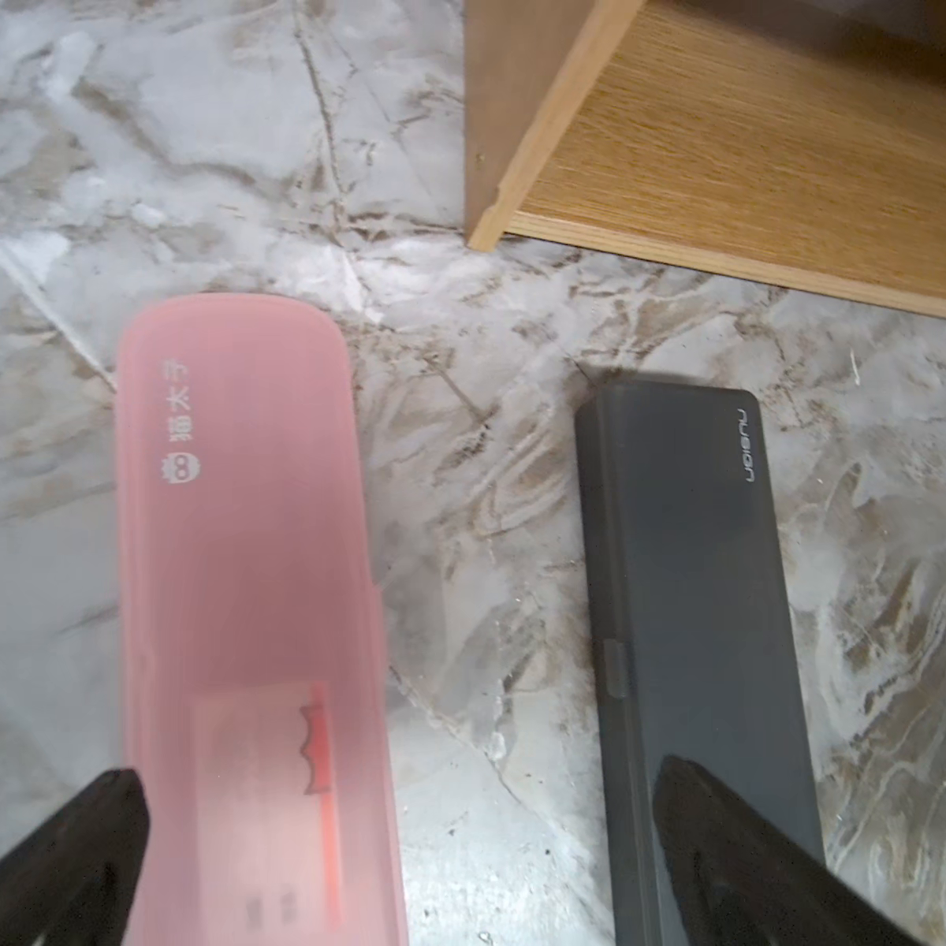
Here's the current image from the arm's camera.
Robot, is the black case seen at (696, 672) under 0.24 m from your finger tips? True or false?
true

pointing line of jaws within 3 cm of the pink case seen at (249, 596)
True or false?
false

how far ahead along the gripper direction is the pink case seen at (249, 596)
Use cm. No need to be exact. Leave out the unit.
7

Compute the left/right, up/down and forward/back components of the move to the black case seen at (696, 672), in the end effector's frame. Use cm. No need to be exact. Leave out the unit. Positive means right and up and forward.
10, -5, 7

